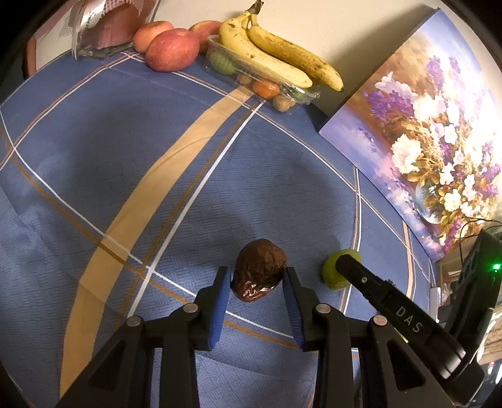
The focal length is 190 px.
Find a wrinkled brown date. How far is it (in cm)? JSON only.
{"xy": [259, 273], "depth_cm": 11.2}
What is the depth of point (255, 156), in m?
0.197
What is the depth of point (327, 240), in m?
0.204
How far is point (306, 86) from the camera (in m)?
0.225
